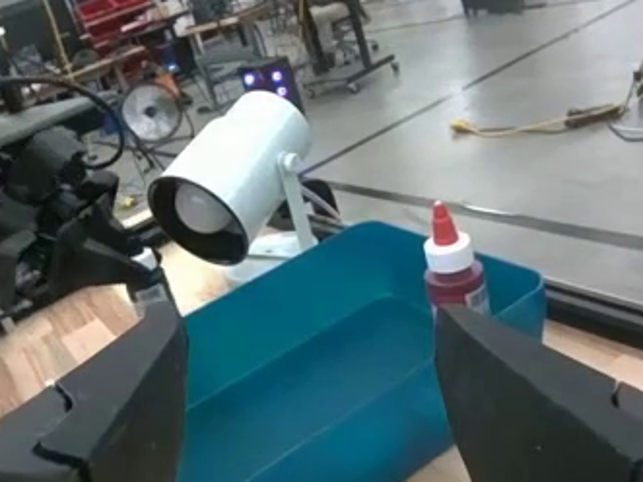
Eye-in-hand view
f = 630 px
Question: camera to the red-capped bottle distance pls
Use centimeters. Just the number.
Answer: 37.4

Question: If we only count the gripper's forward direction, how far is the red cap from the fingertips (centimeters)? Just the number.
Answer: 25.5

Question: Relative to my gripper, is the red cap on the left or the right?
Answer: right

